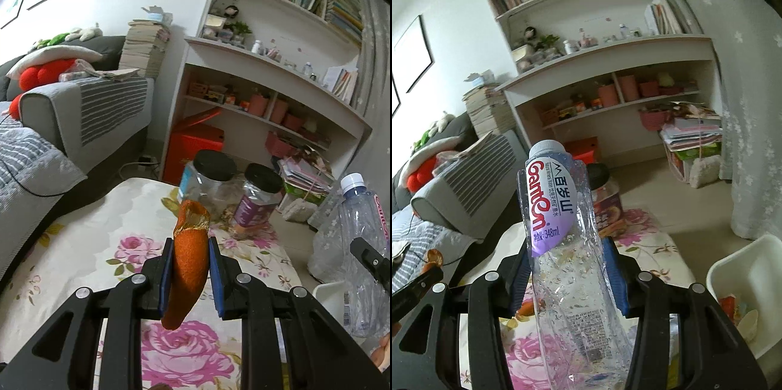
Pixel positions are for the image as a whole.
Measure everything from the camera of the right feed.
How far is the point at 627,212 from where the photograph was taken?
0.486 m

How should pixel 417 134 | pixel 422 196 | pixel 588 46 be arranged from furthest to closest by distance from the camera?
pixel 417 134 > pixel 588 46 > pixel 422 196

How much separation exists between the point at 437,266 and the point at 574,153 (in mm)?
856

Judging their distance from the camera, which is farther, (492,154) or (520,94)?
(492,154)

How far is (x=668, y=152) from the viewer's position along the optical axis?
1.066 meters

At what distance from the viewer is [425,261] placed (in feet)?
1.198

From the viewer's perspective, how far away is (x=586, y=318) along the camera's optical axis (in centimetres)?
8.3

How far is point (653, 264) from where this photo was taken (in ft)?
1.091

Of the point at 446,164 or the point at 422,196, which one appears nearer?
the point at 422,196

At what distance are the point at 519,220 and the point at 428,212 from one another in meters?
0.556

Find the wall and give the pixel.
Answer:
(456, 39)

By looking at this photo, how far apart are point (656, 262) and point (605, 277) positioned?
28.1 cm

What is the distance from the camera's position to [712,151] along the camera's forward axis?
0.724 m

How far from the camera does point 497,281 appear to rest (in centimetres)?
6.9

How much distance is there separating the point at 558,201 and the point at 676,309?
88 mm

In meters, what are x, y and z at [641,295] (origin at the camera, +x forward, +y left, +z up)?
(0.070, -0.025, -0.043)

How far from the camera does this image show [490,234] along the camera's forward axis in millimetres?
751

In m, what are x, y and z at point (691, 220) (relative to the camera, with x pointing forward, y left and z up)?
(0.700, -0.451, -0.108)
